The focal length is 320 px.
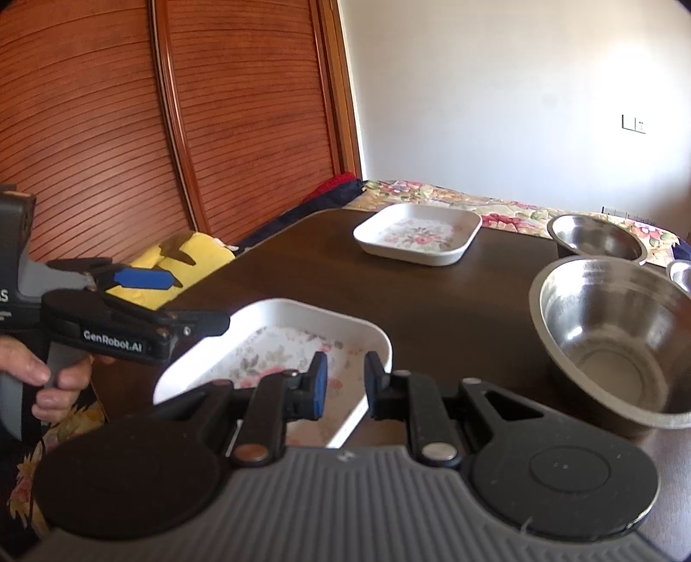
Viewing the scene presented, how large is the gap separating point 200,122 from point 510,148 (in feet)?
5.762

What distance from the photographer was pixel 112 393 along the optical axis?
0.220 metres

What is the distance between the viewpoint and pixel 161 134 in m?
0.714

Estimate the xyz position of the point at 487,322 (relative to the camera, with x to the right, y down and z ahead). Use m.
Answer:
(0.116, 0.032, 0.253)

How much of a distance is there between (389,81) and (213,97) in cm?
152.7

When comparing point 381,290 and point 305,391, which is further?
point 381,290

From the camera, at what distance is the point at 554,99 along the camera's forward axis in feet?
4.442

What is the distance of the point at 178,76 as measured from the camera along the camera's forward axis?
2.174 ft

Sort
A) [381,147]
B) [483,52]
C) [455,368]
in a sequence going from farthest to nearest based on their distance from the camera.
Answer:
1. [381,147]
2. [483,52]
3. [455,368]

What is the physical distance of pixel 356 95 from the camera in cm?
204.8

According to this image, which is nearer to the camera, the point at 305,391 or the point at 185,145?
the point at 305,391

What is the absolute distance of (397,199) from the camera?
4.255 feet

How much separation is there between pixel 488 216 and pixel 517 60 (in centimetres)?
120.1

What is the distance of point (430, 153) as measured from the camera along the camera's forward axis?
2.004m

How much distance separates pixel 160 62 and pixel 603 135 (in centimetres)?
216.6

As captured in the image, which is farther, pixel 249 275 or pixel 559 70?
pixel 559 70

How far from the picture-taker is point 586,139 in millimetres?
1359

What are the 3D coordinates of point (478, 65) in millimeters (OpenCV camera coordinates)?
(784, -1364, 1497)

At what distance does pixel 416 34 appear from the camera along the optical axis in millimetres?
1566

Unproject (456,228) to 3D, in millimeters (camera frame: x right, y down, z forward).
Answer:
(143, -77, 412)

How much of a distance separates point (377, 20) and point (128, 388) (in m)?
2.413

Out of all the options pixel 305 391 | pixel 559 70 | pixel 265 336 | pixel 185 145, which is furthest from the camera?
pixel 559 70

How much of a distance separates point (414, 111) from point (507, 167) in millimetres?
728
